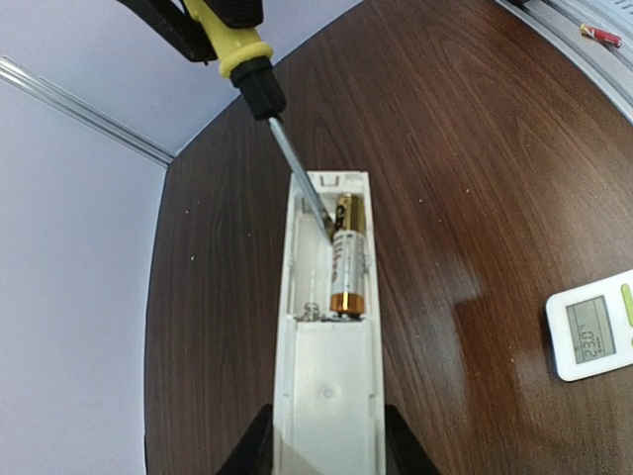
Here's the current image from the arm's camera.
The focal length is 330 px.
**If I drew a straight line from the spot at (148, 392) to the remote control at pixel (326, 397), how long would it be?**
roughly 51.3cm

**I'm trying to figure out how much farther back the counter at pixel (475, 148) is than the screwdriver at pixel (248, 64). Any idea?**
roughly 16.7cm

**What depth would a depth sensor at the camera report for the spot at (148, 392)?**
roughly 45.4cm

